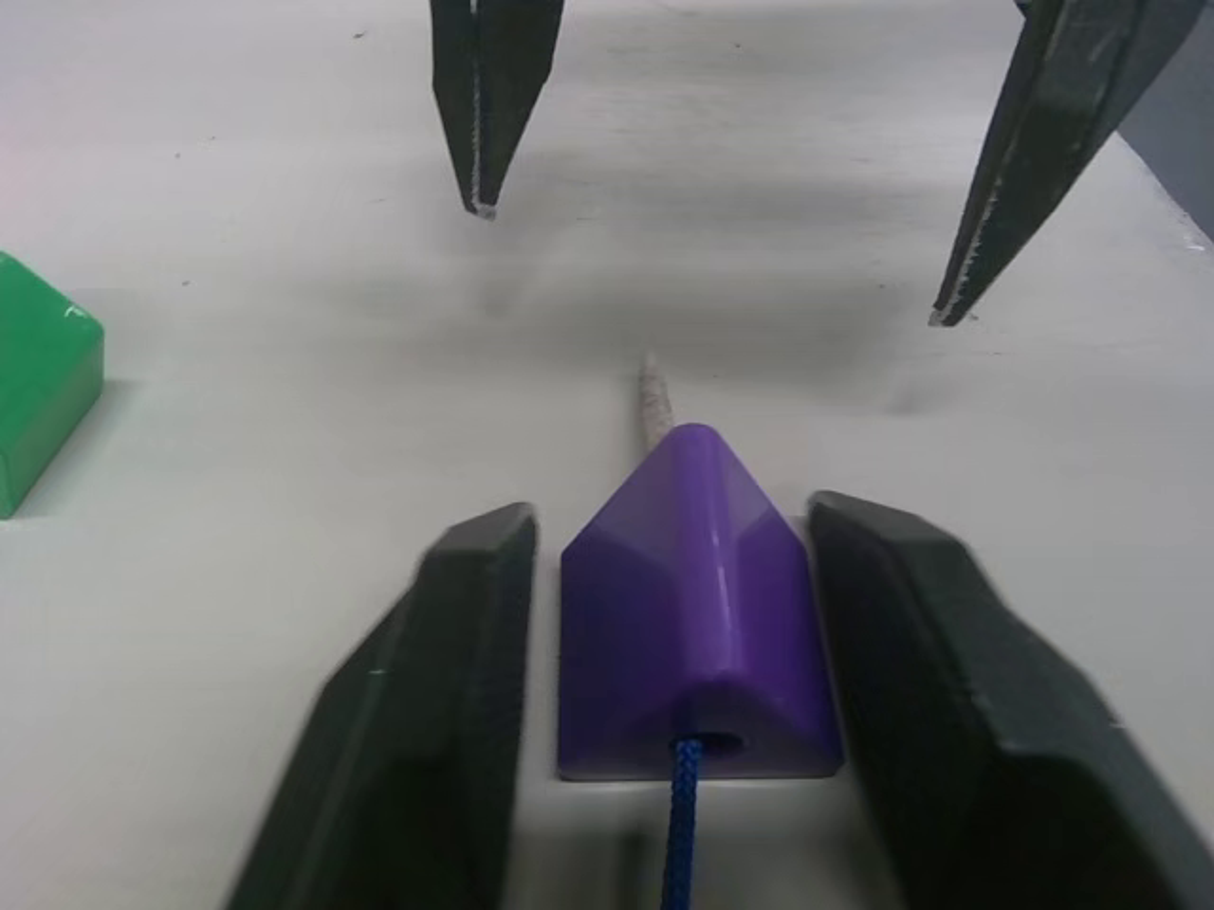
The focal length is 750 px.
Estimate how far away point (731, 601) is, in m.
0.072
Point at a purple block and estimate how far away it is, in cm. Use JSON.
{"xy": [689, 615], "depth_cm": 7.2}
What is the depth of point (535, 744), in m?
0.088
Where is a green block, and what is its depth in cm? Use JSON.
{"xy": [52, 345], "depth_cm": 11.0}
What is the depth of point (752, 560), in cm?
7.9
